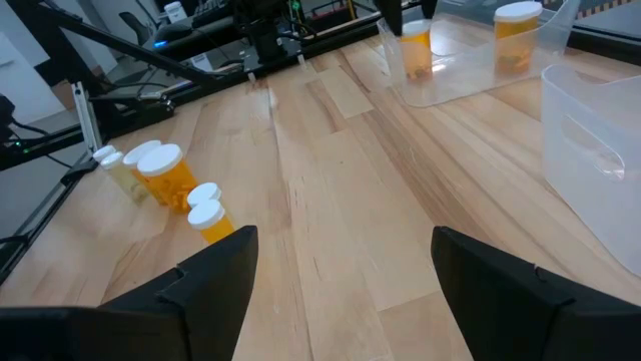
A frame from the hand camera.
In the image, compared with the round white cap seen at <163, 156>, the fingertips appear lower.
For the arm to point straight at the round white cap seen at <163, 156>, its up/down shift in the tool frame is 3.6 centimetres down.
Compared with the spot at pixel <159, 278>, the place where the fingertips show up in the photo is higher.
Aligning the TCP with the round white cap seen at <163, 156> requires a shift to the left.
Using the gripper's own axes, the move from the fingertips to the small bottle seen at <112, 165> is 26.0 centimetres to the left, 6.3 centimetres down and 27.5 centimetres forward.
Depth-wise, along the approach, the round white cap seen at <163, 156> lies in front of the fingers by 22.2 centimetres.
